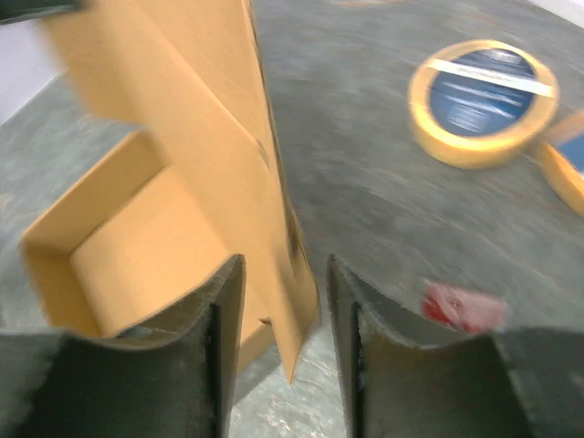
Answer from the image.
Prompt: To bring the red plastic packet @ x=471, y=310 and the gripper together by moving only the red plastic packet @ x=471, y=310, which way should it go in the camera view: right or left?
Response: Left.

Prompt: Suppose the picture is rotated 180 degrees. Which side of the gripper would the red plastic packet @ x=471, y=310 then be on, right or left?
Response: Left.

Prompt: Of right or left, which half of the picture contains the part of the cardboard @ x=187, y=193?
Response: Left.

